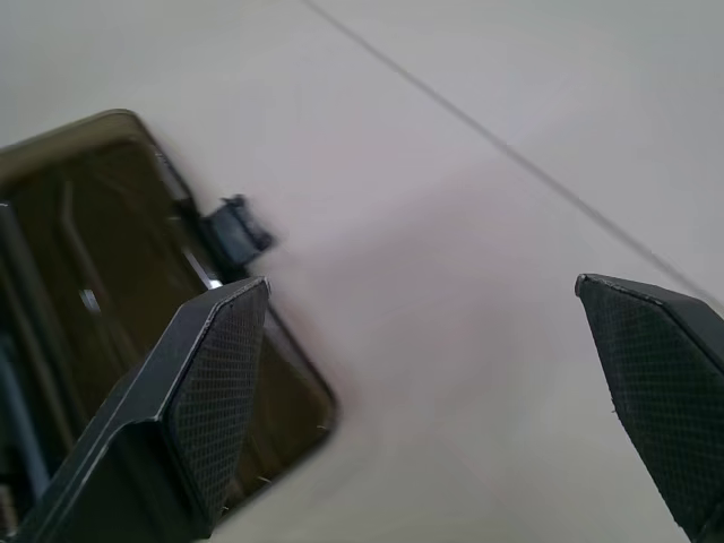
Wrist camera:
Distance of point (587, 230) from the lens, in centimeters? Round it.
22 cm
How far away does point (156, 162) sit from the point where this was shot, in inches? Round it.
9 in
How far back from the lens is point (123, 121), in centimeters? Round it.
24 cm
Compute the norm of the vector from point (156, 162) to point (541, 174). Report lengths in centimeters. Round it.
20 cm
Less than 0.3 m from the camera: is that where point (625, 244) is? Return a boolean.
true
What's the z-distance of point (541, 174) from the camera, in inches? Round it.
10 in
